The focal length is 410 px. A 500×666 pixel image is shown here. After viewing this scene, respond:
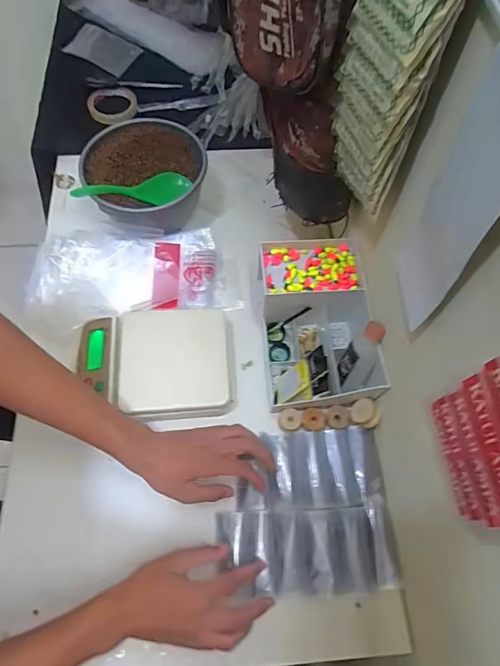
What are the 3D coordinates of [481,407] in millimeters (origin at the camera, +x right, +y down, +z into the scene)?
(162, 52, 289)

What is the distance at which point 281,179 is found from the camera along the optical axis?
61.1 centimetres

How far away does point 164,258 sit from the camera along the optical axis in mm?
657

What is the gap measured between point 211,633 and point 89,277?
1.625 ft

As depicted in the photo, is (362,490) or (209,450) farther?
(362,490)

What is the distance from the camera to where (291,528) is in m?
0.522

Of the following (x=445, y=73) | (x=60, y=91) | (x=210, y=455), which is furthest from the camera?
(x=60, y=91)

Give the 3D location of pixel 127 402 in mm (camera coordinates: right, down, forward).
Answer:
(-165, 94, 556)

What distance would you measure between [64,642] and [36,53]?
4.568 feet

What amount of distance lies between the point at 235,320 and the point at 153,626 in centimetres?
40.5

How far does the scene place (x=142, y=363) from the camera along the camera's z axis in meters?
0.584

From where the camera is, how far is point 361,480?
1.804 ft

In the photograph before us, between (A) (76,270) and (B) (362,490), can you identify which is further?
(A) (76,270)

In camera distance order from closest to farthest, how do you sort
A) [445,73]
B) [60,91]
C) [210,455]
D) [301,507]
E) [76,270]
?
1. [445,73]
2. [210,455]
3. [301,507]
4. [76,270]
5. [60,91]

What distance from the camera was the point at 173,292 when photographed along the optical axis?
64.1 cm

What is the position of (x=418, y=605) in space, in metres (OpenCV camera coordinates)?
(0.208, 0.338, 0.511)

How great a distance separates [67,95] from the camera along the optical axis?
2.776 ft

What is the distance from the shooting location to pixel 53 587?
479mm

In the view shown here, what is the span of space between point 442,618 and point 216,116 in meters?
0.891

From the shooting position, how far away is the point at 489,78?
270 mm

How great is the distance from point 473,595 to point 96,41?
3.843 feet

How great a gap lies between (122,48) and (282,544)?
1000 mm

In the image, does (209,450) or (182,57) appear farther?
(182,57)
